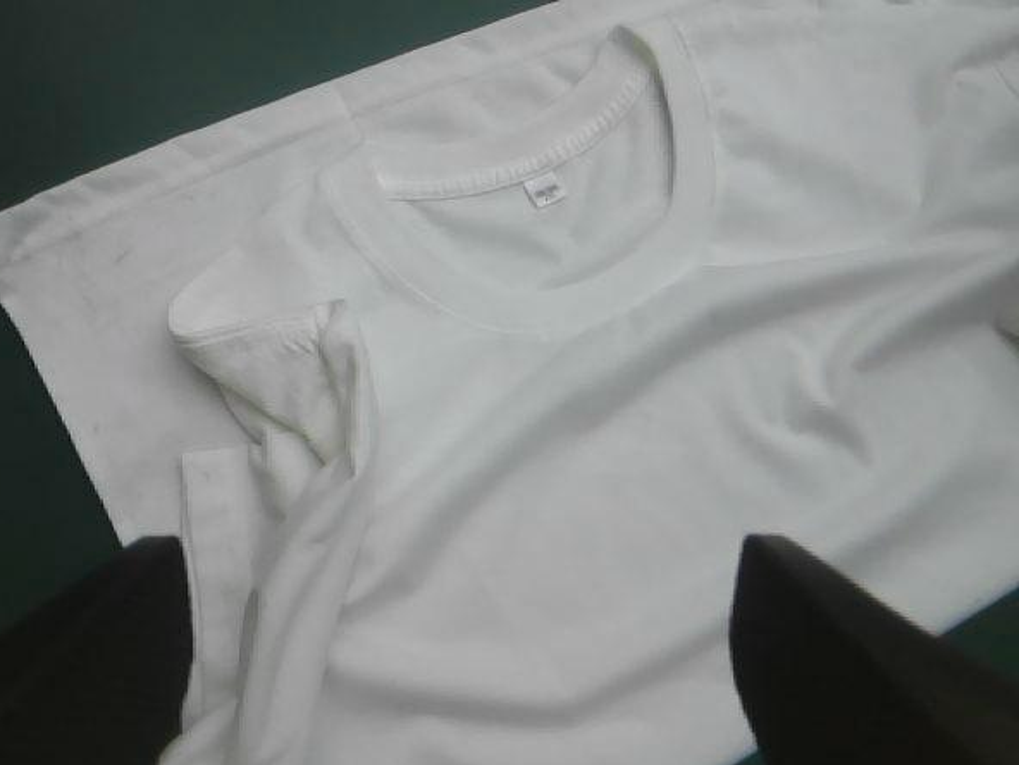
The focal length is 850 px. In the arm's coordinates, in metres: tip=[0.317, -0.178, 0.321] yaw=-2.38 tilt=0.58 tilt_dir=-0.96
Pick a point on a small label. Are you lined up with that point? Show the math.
Small label: at (549, 188)
Going straight down, the gripper lands at: (414, 568)
Gap right in the image ≈ 0.065 m
Gap up in the image ≈ 0.168 m
Image right, in the arm's axes = (cos(yaw), sin(yaw)) = (cos(-2.38), sin(-2.38)) = (-0.724, -0.690)
Image up, in the arm's axes = (-sin(yaw), cos(yaw)) = (0.690, -0.724)
Move = gap right * image right + gap up * image up = 0.065 * (-0.724, -0.690) + 0.168 * (0.690, -0.724) = (0.069, -0.166) m
Target = tip + move = (0.317, -0.178) + (0.069, -0.166) = (0.386, -0.344) m
Length of the move = sqrt(0.069^2 + (-0.166)^2) = 0.180 m
Lined up (within 0.02 m)? 0.180 >= 0.02, so no
